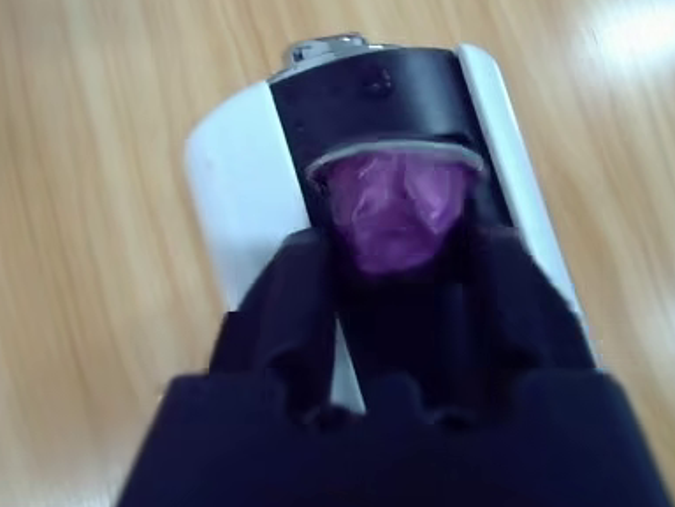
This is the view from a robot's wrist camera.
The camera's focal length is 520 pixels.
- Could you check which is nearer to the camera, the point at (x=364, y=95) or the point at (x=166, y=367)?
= point at (x=364, y=95)
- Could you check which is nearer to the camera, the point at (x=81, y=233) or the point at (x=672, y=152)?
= point at (x=81, y=233)
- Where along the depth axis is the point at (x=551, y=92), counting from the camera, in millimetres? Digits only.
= 370
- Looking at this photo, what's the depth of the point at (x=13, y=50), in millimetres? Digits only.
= 333
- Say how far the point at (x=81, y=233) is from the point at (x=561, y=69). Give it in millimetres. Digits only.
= 343
